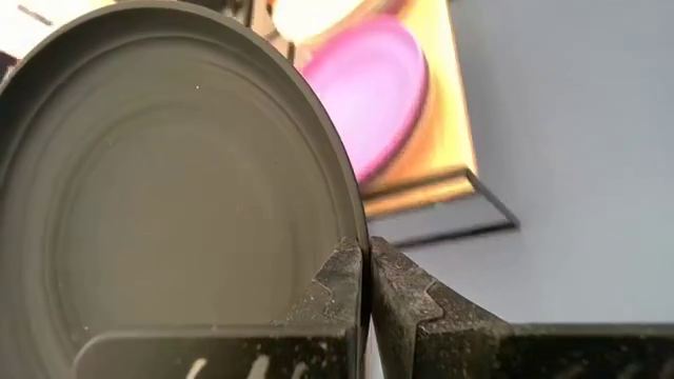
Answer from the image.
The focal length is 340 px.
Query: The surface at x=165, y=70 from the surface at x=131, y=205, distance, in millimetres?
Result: Roughly 58 mm.
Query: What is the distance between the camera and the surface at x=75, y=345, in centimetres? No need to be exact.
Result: Estimated at 15 cm.
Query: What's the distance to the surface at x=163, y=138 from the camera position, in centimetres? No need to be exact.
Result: It's about 14 cm away.
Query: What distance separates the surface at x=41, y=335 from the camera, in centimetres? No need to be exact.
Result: I'd estimate 15 cm.
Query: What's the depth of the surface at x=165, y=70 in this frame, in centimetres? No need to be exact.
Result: Depth: 14 cm.
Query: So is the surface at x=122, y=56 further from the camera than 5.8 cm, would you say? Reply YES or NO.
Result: YES
